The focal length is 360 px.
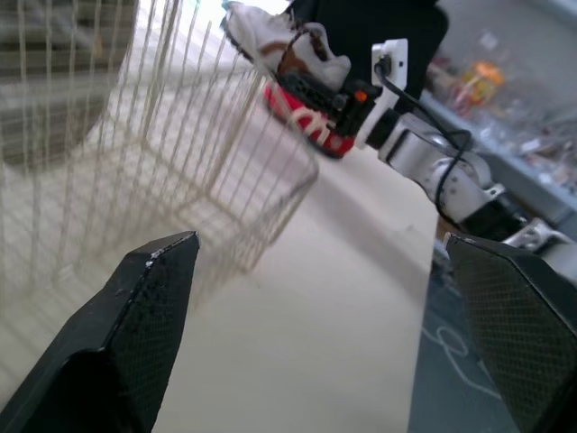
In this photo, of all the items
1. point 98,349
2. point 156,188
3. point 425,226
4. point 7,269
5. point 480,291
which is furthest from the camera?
point 425,226

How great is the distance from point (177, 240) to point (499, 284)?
74 millimetres

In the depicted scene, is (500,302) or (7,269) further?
(7,269)

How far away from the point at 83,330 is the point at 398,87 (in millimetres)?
417

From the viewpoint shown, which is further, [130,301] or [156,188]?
[156,188]

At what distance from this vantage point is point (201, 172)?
0.349 metres

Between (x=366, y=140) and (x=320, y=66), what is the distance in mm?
100

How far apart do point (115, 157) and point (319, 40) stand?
25.8cm

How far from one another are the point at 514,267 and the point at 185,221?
0.262 meters

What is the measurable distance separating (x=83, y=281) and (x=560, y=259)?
39.0cm

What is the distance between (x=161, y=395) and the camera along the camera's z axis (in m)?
0.074

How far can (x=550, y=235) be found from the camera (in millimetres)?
331

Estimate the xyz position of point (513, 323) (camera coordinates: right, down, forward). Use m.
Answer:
(0.045, 0.022, 0.071)

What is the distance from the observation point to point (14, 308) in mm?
197

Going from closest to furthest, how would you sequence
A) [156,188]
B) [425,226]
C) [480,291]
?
[480,291]
[156,188]
[425,226]

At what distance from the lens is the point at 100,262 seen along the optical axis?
0.238 m

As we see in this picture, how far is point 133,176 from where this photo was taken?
29.9cm

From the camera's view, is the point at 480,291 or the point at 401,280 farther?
the point at 401,280

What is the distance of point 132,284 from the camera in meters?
0.066

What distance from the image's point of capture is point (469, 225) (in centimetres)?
36.7

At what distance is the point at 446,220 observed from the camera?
396mm

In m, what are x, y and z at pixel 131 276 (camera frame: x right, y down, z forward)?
(-0.031, 0.012, 0.069)

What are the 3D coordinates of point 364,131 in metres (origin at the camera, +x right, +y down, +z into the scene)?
(0.084, -0.096, 0.408)
